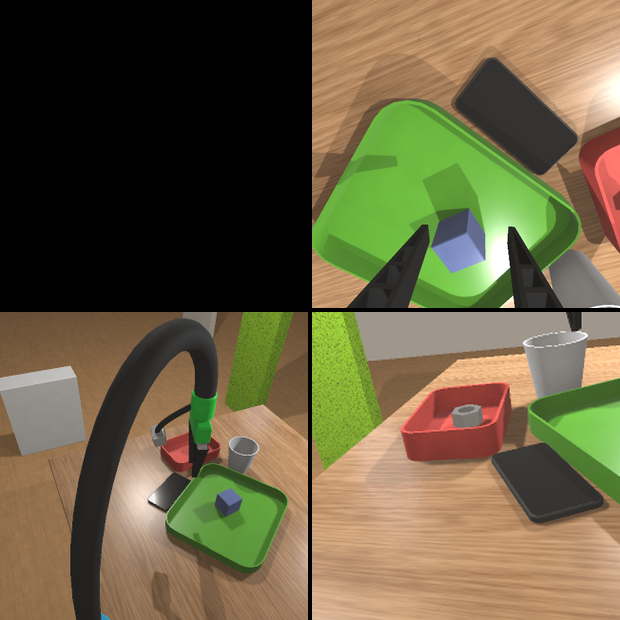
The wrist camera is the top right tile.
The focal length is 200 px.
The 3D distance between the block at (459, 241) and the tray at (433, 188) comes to 7.7 cm.
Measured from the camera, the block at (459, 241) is 23.4 cm away.
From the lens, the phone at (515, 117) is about 22.3 cm away.
